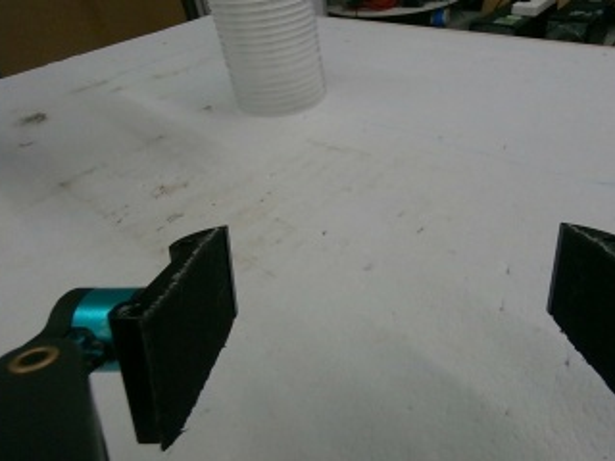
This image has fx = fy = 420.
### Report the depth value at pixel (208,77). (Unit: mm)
Roughly 397 mm from the viewpoint.

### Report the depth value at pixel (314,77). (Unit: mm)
Roughly 306 mm from the viewpoint.

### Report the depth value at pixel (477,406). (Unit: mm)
Roughly 122 mm from the viewpoint.

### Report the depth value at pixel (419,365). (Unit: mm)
Roughly 136 mm from the viewpoint.

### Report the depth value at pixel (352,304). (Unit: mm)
Roughly 161 mm from the viewpoint.

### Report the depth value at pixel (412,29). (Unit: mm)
Roughly 431 mm from the viewpoint.

